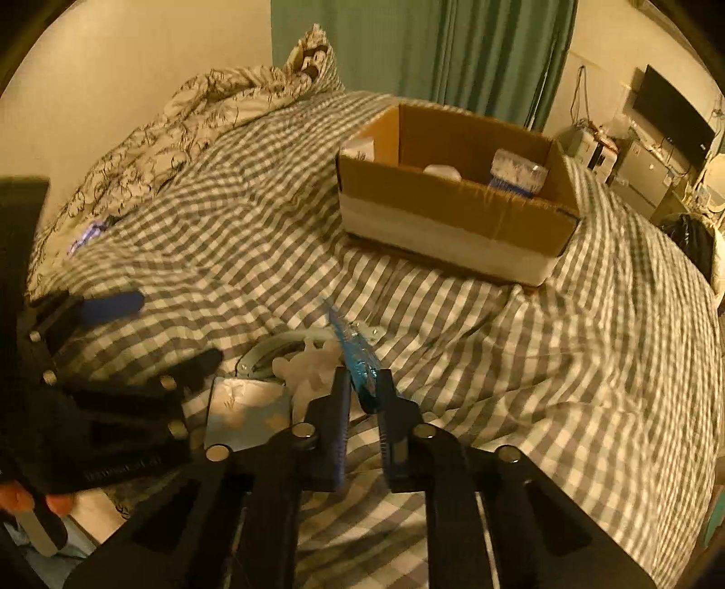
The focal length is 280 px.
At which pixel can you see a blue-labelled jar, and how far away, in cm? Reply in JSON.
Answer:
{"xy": [516, 174], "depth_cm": 23.6}

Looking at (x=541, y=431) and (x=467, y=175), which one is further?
(x=467, y=175)

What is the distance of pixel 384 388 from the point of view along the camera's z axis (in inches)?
4.19

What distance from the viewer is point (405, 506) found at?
0.104 m

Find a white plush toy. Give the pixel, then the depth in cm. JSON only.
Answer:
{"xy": [312, 369], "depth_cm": 18.8}

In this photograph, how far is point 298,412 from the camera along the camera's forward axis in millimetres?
163

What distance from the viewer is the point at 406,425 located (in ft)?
0.281

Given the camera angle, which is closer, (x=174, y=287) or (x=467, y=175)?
(x=174, y=287)

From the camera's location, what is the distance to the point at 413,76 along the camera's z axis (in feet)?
4.436

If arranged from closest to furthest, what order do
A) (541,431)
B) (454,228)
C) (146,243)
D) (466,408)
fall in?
(541,431)
(466,408)
(454,228)
(146,243)

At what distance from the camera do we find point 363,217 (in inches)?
10.23

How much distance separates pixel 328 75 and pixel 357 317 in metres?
0.694

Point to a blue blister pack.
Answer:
(355, 357)

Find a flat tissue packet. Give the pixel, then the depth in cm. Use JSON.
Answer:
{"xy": [247, 412], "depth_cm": 15.0}

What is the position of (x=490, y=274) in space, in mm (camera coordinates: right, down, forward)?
(124, -28, 249)

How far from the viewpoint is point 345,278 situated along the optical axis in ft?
0.935

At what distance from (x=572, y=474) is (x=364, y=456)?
118mm

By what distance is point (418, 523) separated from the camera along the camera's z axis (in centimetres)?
10.1

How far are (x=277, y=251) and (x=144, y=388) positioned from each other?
22.4cm

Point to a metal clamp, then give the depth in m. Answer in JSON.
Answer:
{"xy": [267, 351], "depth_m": 0.212}

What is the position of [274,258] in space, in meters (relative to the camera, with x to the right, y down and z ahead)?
(-0.094, -0.049, 0.287)

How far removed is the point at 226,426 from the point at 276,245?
0.671ft
